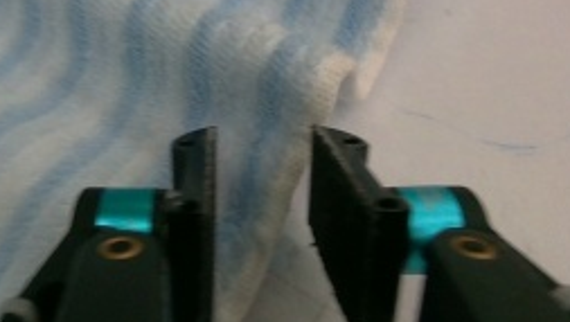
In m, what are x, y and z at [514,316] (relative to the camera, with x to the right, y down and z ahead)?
(0.026, 0.018, 0.060)

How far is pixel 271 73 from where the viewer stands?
100 millimetres

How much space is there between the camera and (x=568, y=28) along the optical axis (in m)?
0.164

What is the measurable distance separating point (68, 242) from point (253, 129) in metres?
0.045

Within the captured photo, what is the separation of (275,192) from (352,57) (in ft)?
0.144

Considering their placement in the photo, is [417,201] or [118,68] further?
[118,68]

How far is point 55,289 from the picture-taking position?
0.200 feet

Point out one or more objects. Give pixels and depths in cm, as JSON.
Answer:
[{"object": "puckered hem", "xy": [266, 109], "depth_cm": 10.0}]

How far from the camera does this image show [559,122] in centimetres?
14.3

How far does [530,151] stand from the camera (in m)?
0.137

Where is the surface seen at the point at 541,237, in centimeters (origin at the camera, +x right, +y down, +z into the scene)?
(5.9, 1.8, 12.4)

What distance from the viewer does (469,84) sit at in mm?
146

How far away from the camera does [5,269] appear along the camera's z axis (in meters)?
0.084

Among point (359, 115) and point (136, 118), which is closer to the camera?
point (136, 118)

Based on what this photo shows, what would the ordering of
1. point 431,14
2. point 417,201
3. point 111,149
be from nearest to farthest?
point 417,201 → point 111,149 → point 431,14

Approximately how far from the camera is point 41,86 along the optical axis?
11.3 cm

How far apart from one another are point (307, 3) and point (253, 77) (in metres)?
0.036
